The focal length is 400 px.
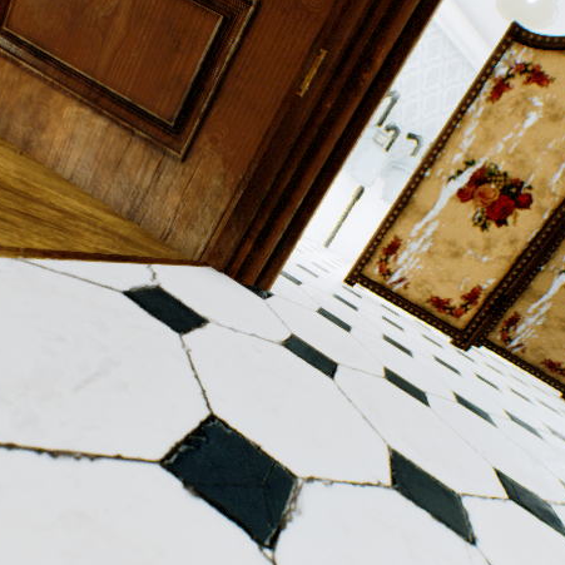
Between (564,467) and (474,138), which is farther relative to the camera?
(474,138)

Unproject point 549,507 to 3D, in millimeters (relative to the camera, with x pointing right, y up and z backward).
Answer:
(615, -529, -984)

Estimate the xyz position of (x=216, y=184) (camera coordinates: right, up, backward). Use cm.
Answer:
(-21, 29, -120)

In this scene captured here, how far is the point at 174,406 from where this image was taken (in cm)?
52

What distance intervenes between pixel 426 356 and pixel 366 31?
1.42 meters

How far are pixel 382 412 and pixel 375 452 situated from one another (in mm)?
221

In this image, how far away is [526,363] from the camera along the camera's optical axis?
13.1ft

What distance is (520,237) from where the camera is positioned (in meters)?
2.93

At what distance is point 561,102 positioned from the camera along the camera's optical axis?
2.76m

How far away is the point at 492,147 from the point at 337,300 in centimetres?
162

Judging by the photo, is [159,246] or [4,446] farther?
[159,246]

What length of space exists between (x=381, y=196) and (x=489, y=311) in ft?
10.1

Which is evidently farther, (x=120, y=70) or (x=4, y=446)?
(x=120, y=70)

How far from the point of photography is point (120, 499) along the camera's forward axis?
1.13 feet

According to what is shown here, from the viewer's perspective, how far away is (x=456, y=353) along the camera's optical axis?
274 centimetres

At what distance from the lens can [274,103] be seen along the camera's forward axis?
1151 mm

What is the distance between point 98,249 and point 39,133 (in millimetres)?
729

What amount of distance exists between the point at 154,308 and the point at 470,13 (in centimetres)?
596

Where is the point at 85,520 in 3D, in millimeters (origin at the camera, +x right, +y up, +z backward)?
(-163, -197, -309)

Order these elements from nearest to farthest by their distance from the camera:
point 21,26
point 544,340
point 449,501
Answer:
1. point 449,501
2. point 21,26
3. point 544,340

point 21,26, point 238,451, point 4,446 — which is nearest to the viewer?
point 4,446

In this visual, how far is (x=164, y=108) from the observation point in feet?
3.95

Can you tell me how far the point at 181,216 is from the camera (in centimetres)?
123
